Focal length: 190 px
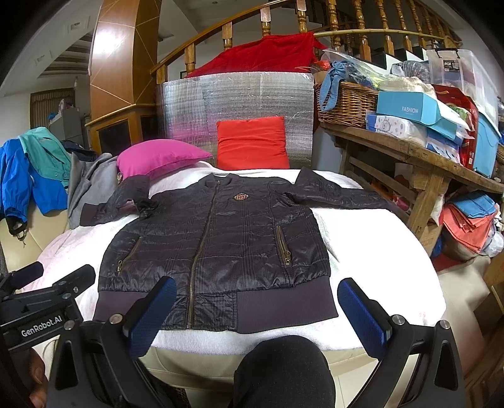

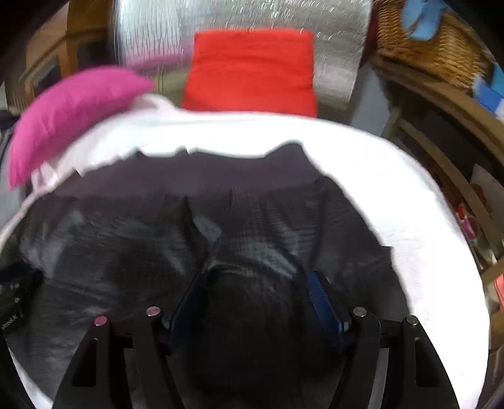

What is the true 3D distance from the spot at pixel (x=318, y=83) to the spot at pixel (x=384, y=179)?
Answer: It comes to 0.520 metres.
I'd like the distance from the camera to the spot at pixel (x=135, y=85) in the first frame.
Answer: Maybe 0.759 metres.
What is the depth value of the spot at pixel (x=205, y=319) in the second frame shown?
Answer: Its depth is about 0.097 metres.
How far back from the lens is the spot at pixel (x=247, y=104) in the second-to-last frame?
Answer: Maybe 1.022 metres.
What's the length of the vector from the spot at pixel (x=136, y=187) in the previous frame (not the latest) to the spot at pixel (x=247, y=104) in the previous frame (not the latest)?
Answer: Around 0.843 metres, point to point.
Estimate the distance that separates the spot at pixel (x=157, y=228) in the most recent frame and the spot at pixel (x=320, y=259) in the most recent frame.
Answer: ~0.125 metres
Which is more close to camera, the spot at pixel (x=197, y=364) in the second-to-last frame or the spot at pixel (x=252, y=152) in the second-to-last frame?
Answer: That's the spot at pixel (x=197, y=364) in the second-to-last frame.
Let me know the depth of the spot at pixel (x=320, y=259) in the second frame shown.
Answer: Estimated at 0.129 metres.
